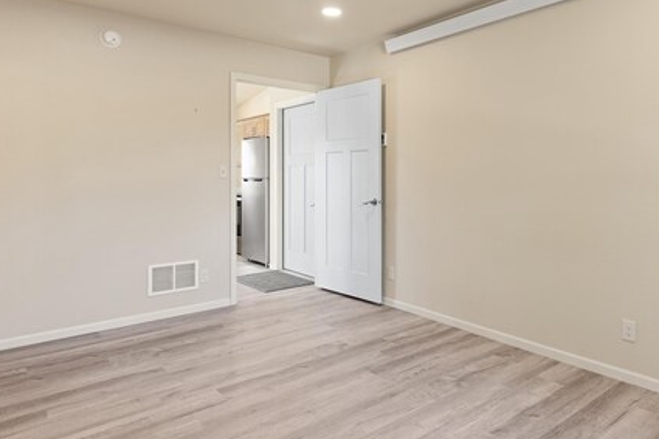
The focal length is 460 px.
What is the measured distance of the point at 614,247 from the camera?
2.60 meters

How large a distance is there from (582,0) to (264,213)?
4.40 meters

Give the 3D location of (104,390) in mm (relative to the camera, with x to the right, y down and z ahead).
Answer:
(-1238, 947, 2812)

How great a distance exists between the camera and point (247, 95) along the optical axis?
7.14 meters

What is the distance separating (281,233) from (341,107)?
2024 millimetres

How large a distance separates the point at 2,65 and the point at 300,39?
2230 millimetres

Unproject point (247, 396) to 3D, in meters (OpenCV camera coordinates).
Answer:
(-0.43, 0.96, 2.65)

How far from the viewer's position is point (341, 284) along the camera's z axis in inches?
184

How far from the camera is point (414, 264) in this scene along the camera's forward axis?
4005 mm

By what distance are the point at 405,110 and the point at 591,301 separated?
7.07ft

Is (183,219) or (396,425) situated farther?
(183,219)

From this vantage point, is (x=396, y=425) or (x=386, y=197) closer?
(x=396, y=425)

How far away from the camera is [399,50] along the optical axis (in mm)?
3993

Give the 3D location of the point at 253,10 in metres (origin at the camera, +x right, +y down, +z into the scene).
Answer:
(-0.57, -1.60, 3.56)

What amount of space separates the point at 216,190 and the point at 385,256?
1637 millimetres

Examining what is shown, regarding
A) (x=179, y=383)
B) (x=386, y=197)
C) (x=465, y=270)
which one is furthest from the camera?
(x=386, y=197)

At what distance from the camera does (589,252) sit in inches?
107

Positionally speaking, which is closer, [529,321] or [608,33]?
[608,33]

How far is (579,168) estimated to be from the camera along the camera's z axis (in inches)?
108

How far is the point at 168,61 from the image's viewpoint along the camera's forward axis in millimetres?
3965

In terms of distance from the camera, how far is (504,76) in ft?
10.4

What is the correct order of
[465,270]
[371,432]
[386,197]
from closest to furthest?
[371,432], [465,270], [386,197]

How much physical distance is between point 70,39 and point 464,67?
293 centimetres
